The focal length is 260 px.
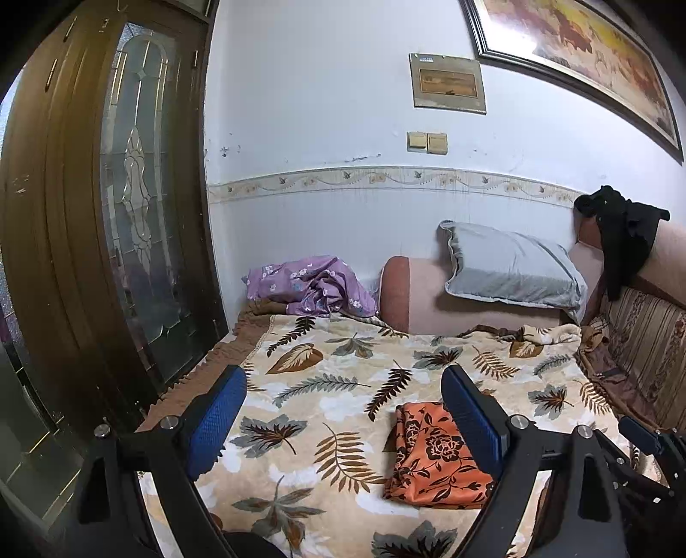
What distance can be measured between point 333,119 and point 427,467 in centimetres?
123.8

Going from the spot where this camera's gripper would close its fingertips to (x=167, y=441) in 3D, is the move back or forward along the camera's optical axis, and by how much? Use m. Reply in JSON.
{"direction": "back", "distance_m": 0.070}

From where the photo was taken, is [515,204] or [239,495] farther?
[515,204]

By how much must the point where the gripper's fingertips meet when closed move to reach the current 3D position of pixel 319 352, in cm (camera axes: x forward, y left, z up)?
(63.0, 6.6, -13.3)

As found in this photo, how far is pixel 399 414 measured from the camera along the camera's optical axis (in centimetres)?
50.7

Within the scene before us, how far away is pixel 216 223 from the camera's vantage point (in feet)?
3.907

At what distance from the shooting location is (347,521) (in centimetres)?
30.9

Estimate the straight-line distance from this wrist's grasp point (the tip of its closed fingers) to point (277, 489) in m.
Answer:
0.405

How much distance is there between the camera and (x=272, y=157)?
1.075 metres

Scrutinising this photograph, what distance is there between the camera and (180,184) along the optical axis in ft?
3.068

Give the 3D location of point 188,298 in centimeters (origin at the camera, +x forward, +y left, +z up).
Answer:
(108.3, 71.6, -1.6)

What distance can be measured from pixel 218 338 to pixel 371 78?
4.884 ft

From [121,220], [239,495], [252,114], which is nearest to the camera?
[239,495]

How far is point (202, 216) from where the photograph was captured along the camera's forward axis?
1109mm

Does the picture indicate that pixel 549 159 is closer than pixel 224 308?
Yes

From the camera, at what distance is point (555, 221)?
2.956 feet

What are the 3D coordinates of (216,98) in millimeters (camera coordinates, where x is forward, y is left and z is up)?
(966, 652, 1026)

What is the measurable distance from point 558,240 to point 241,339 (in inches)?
56.57

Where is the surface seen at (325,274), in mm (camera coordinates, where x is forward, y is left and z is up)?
(881, 55, 70)

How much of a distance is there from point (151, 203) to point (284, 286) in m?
0.659

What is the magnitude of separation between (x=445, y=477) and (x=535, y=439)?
400 mm

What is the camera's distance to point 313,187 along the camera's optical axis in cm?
109.3

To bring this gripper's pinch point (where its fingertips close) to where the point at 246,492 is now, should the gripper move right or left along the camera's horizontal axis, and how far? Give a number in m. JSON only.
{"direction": "left", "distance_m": 0.170}

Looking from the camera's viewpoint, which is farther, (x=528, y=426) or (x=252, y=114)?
(x=252, y=114)

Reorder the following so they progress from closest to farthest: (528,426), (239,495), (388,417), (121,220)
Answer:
(528,426)
(239,495)
(388,417)
(121,220)

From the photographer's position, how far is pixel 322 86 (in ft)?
2.990

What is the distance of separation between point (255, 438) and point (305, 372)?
0.247 metres
